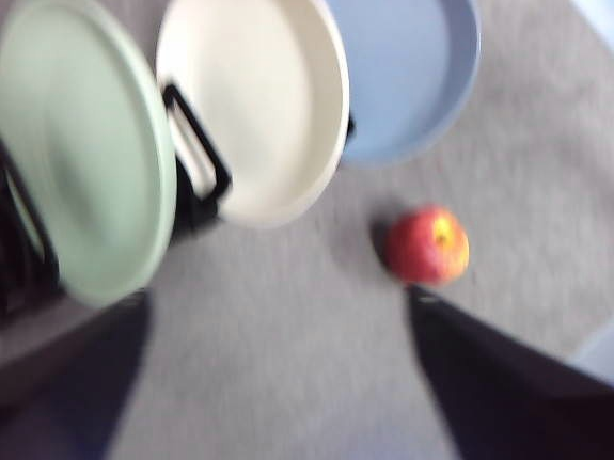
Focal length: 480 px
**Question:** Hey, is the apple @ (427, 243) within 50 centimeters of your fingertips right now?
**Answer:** yes

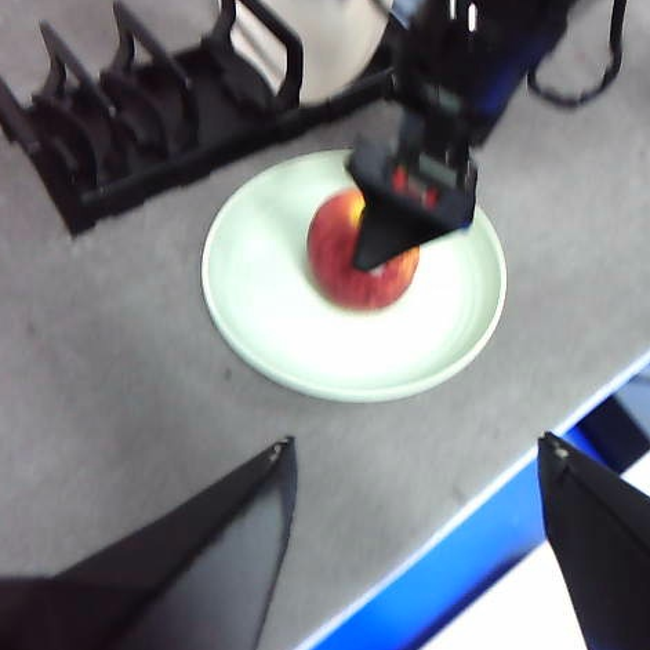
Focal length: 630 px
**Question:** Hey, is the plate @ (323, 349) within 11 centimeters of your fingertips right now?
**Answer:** no

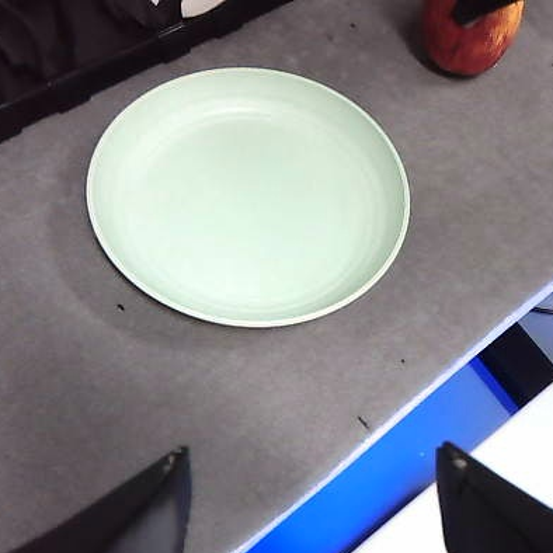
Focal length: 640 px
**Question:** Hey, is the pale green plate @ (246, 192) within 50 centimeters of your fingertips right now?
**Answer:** yes

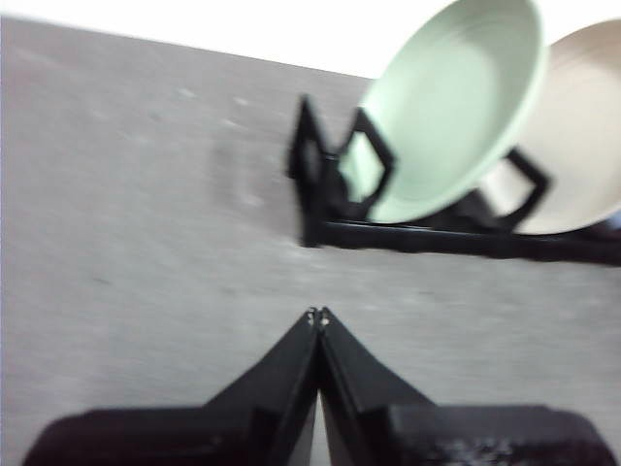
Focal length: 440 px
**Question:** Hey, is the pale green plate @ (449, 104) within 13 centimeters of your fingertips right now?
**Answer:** no

